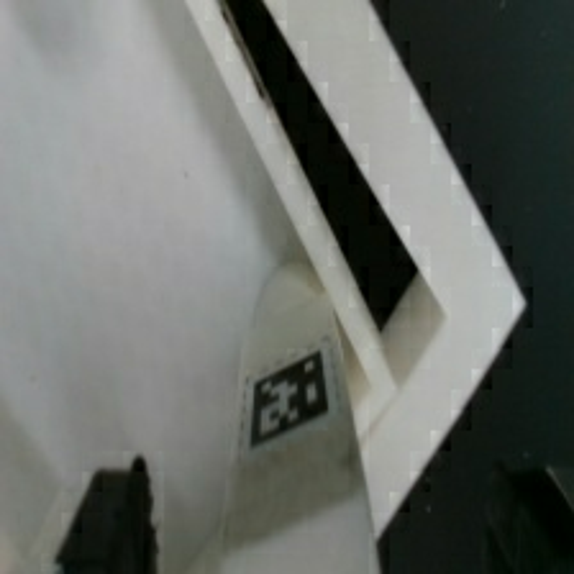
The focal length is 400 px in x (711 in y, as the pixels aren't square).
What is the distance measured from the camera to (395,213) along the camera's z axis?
140 millimetres

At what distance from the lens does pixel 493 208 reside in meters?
0.169

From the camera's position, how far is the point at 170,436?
0.182 metres

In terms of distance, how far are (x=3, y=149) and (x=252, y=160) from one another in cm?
9.5

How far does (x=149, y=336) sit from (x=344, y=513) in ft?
0.375

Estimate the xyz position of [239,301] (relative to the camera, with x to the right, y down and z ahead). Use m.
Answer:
(-0.022, 0.004, 0.171)

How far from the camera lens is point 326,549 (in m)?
0.084

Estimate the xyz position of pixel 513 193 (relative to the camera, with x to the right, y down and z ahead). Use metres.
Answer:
(0.092, -0.021, 0.168)

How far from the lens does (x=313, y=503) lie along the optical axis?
0.284 ft

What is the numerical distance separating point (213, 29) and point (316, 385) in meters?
0.073

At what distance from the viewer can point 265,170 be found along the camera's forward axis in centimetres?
16.0

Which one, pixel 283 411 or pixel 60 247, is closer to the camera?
pixel 283 411

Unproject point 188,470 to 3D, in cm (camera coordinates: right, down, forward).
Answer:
(-4.7, 4.8, 18.5)

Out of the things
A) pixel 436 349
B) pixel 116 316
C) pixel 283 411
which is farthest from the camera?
pixel 116 316

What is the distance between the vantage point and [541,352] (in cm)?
18.3

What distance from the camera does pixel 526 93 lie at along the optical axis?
16.1 cm

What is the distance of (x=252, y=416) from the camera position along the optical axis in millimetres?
114

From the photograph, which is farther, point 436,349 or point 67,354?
point 67,354

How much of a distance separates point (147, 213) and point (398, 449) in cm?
11.2

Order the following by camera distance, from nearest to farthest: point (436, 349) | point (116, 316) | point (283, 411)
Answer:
point (283, 411) < point (436, 349) < point (116, 316)

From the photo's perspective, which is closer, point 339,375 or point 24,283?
point 339,375

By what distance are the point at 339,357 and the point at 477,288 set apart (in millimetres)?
62

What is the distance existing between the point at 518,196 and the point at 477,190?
0.058 feet
